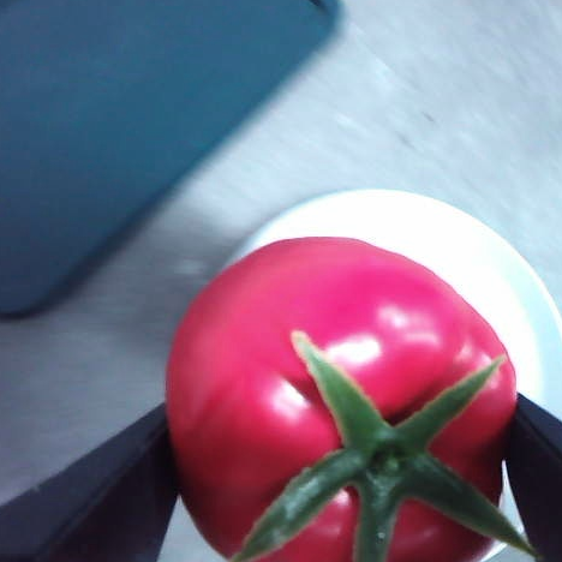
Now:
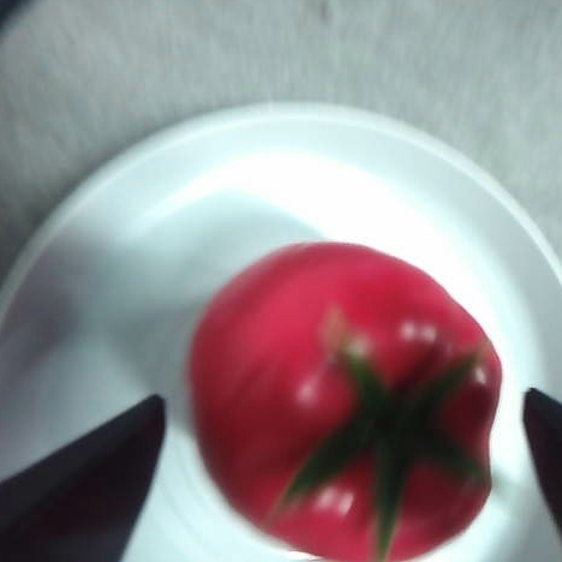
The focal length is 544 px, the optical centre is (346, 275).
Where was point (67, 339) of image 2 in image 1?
hidden
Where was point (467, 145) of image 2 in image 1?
[493, 222]
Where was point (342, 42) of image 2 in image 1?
[415, 158]
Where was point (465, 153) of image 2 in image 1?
[491, 227]
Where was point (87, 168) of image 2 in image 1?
[266, 223]
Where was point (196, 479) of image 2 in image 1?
hidden
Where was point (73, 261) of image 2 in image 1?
hidden
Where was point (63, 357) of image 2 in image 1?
hidden
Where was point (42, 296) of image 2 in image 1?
hidden
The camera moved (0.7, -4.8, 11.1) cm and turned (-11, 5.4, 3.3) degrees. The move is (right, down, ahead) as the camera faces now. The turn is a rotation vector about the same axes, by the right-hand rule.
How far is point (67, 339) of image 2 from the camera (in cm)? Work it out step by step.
In image 1: hidden, so can't triangulate
Depth by eye ≈ 15.9 cm
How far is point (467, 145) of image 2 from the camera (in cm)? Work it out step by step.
In image 1: (493, 222)
Lens distortion: small
Corrected for the turn = (493, 222) rotated by (11, -5.4, -3.3) degrees = (437, 108)
Disparity in y = 108 - 145 = -37 px
Pixels from centre = 108 - 275 = -167 px
Depth = (focal length · move down - pixels from centre · move ahead) / disparity = (544 · (-4.8) - (-167) · 11.1) / (-37) = (-2611.2 - (-1853.7)) / (-37) = -757.5 / (-37) = 20.5 cm
